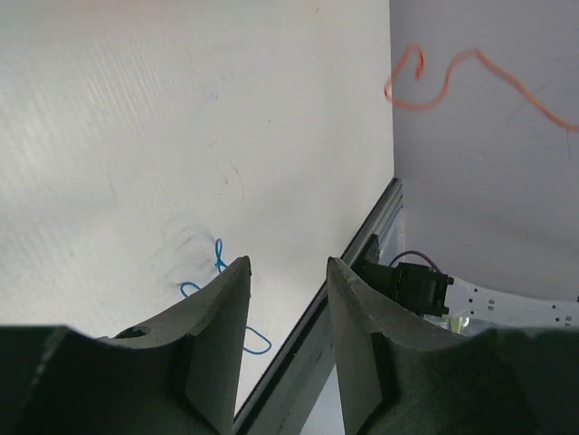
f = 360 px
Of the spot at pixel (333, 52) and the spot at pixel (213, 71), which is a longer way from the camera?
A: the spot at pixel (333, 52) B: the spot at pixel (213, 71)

A: the spot at pixel (333, 52)

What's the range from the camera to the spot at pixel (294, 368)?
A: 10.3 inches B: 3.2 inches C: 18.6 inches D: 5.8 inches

C: 18.6 inches

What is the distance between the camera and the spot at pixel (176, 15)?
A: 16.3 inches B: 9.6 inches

B: 9.6 inches

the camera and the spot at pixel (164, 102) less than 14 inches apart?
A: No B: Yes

B: Yes

